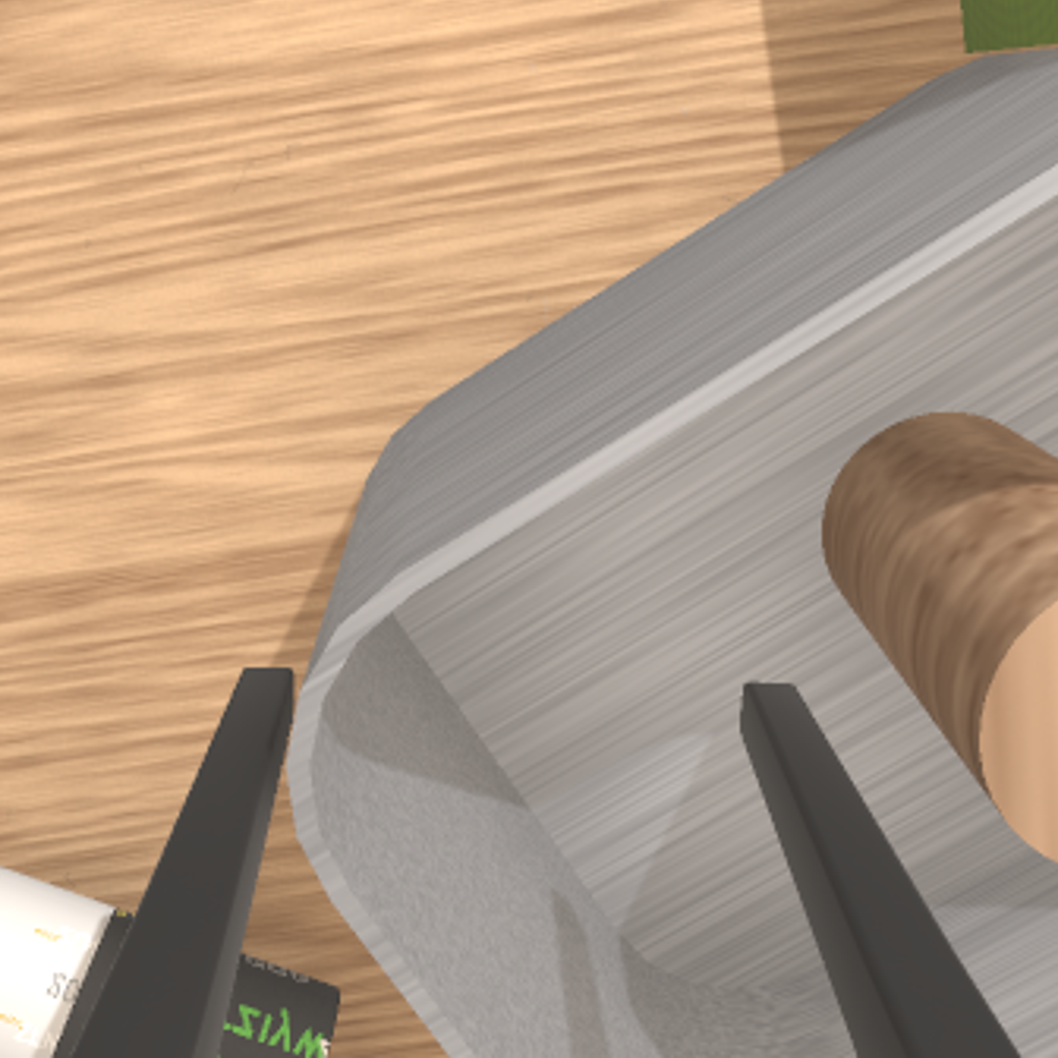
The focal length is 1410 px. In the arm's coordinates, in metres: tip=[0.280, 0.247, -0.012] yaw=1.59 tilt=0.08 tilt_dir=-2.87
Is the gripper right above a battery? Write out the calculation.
Battery: at (55, 974)
Spot straight below the gripper: (510, 560)
Error right in the picture ≈ -0.068 m
Error up in the picture ≈ -0.062 m
Picture right, in the arm's axes = (cos(yaw), sin(yaw)) = (cos(1.59), sin(1.59)) = (-0.019, 1.000)
Picture up, in the arm's axes = (-sin(yaw), cos(yaw)) = (-1.000, -0.019)
Move = error right × picture right + error up × picture up = -0.068 × (-0.019, 1.000) + (-0.062) × (-1.000, -0.019) = (0.063, -0.067) m
New position = tip + move = (0.280, 0.247) + (0.063, -0.067) = (0.343, 0.180) m
Length of the move = √(0.063² + (-0.067)²) = 0.092 m
Lined up (within 0.02 m)? 0.092 ≥ 0.02, so no
